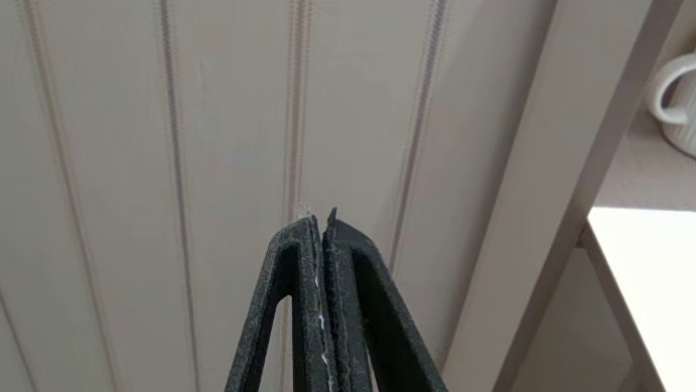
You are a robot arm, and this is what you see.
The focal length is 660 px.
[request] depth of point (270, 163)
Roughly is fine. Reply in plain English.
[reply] The camera depth at point (270, 163) is 64cm.
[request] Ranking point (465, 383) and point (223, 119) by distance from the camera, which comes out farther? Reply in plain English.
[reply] Looking at point (465, 383) and point (223, 119), the one further back is point (465, 383).
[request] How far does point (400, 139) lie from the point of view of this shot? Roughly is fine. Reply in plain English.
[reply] Seen from the camera, point (400, 139) lies at a depth of 63cm.
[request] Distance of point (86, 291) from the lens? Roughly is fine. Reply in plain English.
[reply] The photo places point (86, 291) at a depth of 72cm.
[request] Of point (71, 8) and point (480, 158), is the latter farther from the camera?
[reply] Yes.
